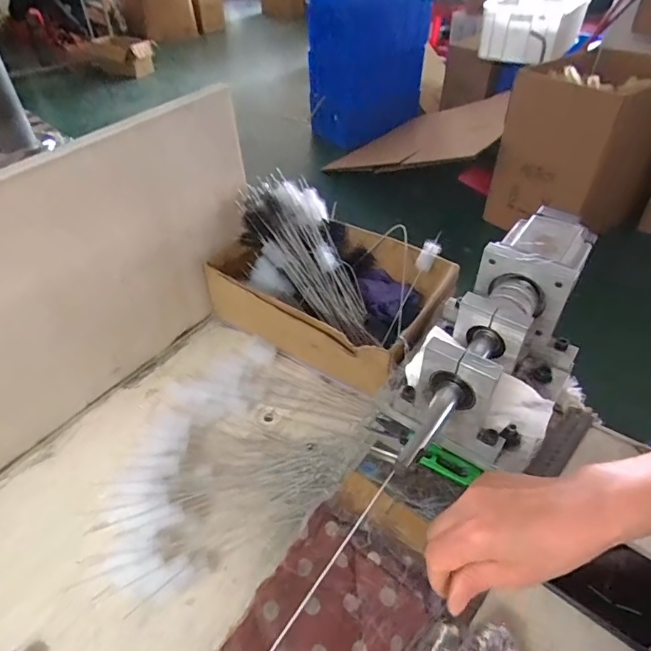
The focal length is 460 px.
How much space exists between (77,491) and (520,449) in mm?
414

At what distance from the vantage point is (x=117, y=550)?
412 mm

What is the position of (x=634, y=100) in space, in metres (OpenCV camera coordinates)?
(1.030, -0.750, 1.548)

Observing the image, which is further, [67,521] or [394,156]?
[394,156]

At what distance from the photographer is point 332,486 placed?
0.472 m

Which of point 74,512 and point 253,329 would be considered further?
point 253,329

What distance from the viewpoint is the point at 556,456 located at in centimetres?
48.7

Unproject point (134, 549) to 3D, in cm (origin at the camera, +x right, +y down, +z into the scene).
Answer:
(-16.8, 19.8, 41.1)

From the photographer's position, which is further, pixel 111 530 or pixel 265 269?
pixel 265 269

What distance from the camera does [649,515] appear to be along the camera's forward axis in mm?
295

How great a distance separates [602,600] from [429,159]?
6.883 ft

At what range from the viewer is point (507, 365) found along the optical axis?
421mm

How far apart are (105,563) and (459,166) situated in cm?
218.8

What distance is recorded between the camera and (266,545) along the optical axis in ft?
1.433

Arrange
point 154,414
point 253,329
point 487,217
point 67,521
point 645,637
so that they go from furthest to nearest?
1. point 487,217
2. point 253,329
3. point 154,414
4. point 67,521
5. point 645,637

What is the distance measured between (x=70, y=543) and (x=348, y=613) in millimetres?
260

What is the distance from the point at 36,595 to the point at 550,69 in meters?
2.191

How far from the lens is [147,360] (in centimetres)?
61.0

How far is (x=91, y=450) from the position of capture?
0.492m

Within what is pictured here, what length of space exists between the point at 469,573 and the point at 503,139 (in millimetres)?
2024

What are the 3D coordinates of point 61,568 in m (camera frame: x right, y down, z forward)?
(-0.231, 0.213, 0.408)

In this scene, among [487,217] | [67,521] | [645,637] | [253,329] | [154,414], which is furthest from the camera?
[487,217]

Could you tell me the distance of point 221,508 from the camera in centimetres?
45.4
